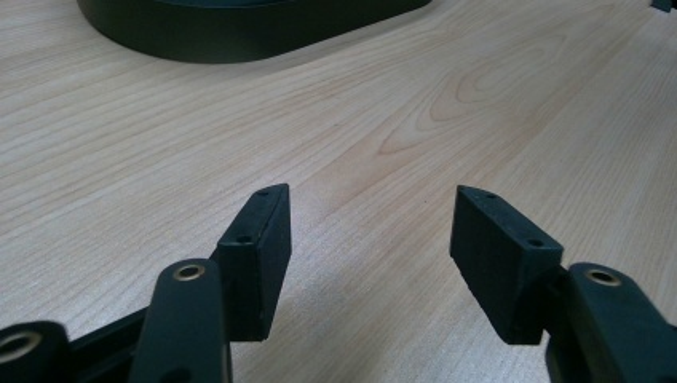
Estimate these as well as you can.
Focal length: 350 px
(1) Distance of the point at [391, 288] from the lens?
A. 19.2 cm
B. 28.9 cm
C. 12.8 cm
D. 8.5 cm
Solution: C. 12.8 cm
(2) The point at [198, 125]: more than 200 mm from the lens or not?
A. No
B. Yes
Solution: A. No
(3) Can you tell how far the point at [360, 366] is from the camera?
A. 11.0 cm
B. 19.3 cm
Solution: A. 11.0 cm
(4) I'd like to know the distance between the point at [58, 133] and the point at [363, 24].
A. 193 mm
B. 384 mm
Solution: A. 193 mm
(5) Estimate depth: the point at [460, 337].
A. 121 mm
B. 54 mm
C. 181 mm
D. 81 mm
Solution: A. 121 mm
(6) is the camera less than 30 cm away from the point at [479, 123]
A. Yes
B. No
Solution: A. Yes
